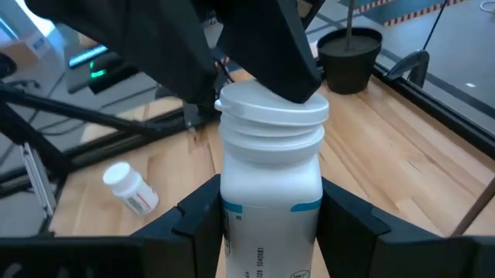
width (the white cap at x=121, y=174) = 1.6 inches
the white bottle at x=272, y=130 distance to camera = 3.0 inches
distance the white cap at x=121, y=174 to the white bottle at x=272, y=130 = 14.5 inches
